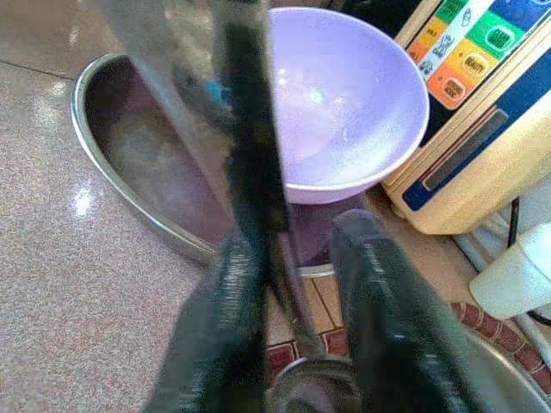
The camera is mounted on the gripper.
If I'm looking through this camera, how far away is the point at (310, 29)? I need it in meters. 0.236 meters
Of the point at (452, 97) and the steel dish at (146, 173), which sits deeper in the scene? the point at (452, 97)
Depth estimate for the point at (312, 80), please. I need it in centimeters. 24.3 centimeters
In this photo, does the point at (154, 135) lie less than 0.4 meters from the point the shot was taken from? yes
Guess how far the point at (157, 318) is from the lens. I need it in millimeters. 141 millimeters
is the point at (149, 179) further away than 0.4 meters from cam no
